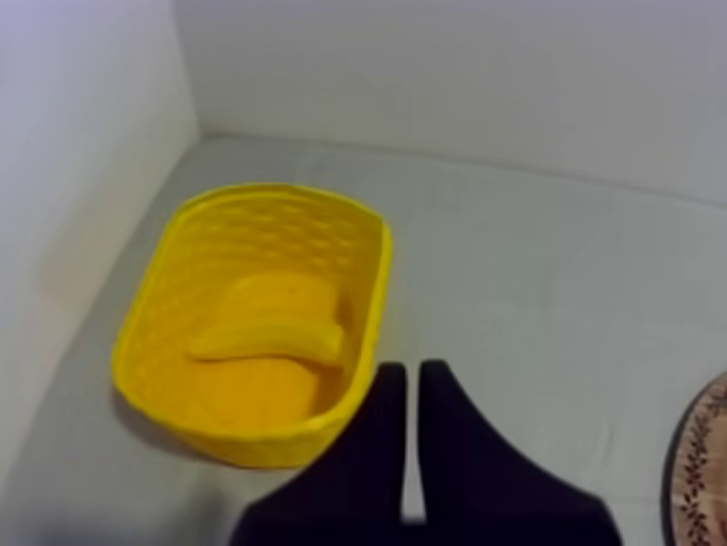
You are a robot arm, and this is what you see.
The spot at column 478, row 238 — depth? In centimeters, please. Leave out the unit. 59.2
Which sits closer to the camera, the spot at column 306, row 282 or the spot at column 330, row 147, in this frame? spot at column 306, row 282
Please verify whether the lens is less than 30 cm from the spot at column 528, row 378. Nope.
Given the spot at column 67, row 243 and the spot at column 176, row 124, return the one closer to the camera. spot at column 67, row 243
